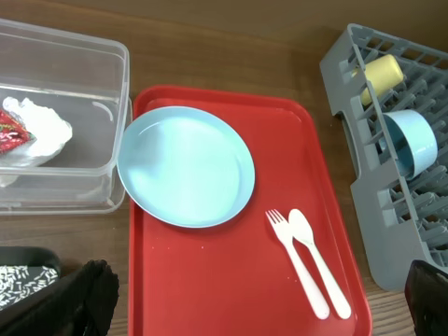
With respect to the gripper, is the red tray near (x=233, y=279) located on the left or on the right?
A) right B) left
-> B
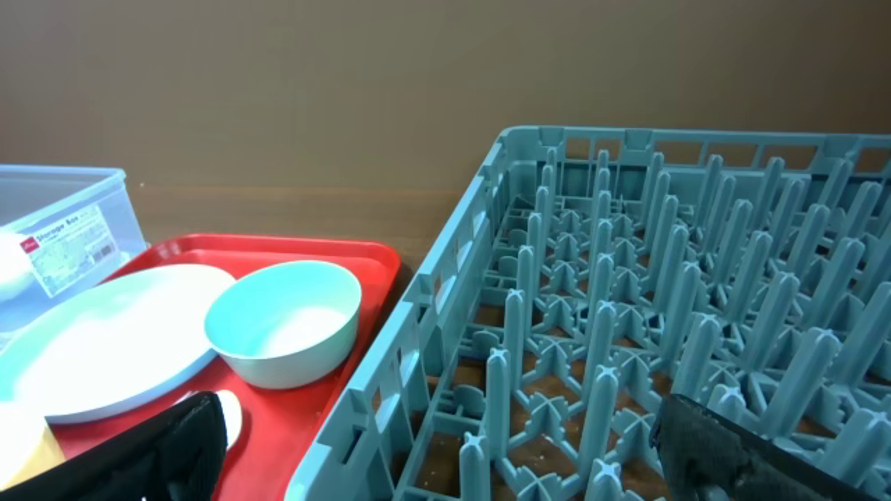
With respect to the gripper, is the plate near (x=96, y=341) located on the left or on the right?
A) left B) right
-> A
